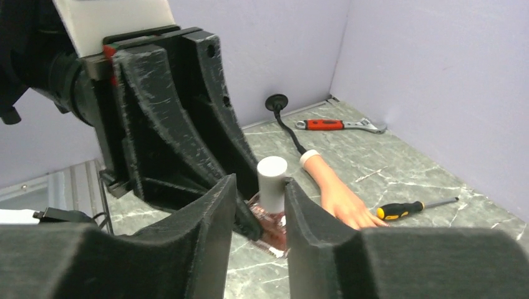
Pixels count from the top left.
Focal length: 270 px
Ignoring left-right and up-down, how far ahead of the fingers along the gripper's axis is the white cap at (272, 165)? 0.6 centimeters or so.
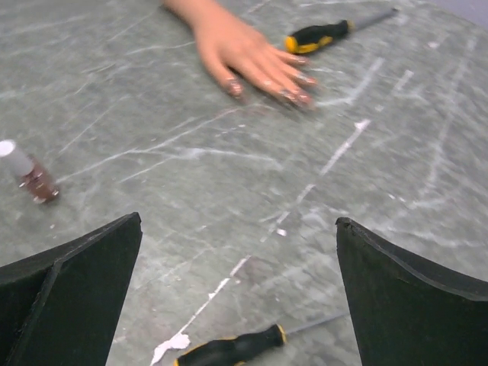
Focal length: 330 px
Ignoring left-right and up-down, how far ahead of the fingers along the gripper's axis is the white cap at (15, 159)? 10.0 centimeters or so.
